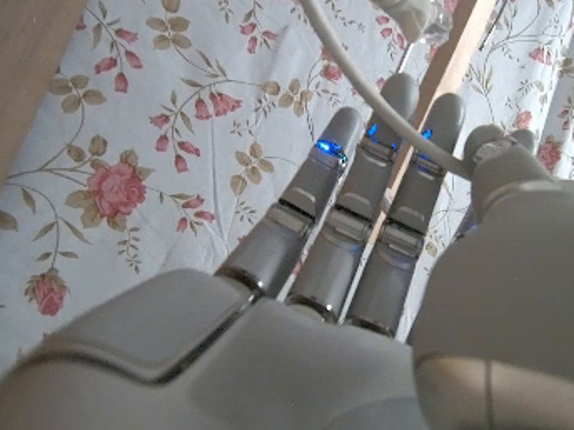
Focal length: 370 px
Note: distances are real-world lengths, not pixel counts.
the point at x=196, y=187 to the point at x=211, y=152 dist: 1.8 inches
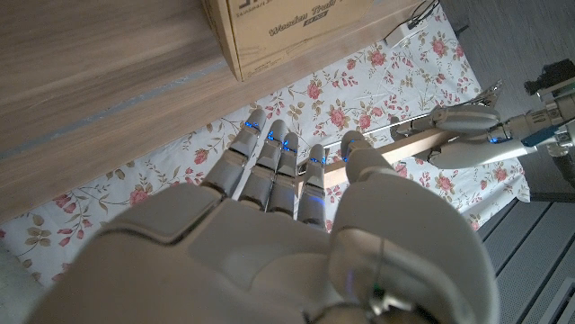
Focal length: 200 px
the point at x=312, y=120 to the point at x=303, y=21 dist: 18.1 inches
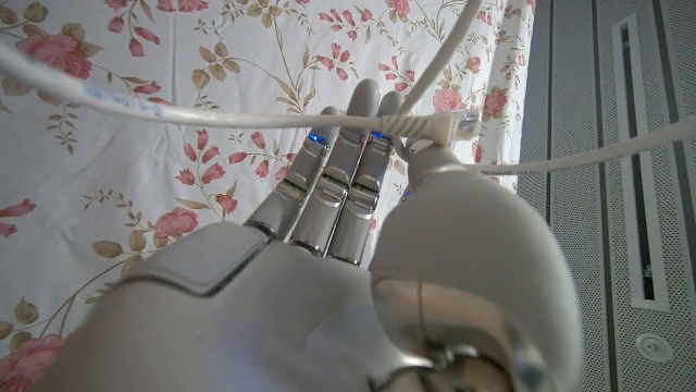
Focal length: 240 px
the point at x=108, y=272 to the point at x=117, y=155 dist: 4.6 inches
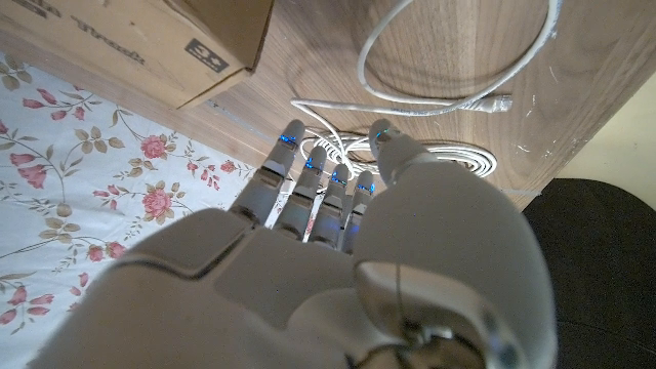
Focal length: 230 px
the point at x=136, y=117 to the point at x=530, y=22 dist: 25.4 inches
